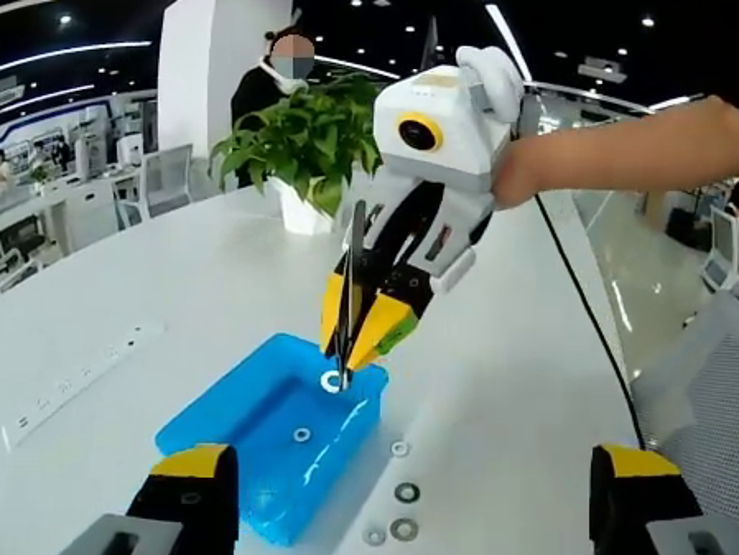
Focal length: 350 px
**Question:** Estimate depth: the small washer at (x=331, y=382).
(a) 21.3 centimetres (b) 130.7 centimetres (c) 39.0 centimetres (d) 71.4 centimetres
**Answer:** a

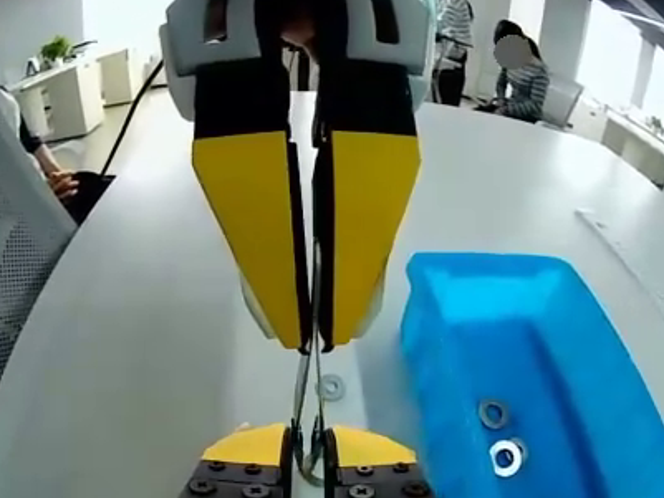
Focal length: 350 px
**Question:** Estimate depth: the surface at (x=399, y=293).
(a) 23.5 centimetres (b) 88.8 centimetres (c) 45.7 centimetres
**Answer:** a

